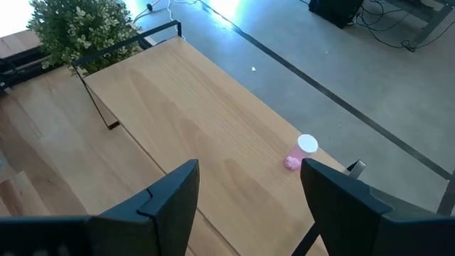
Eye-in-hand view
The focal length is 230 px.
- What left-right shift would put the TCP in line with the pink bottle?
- About 7.9 centimetres right, I think.
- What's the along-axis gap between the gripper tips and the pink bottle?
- Approximately 16.0 centimetres.
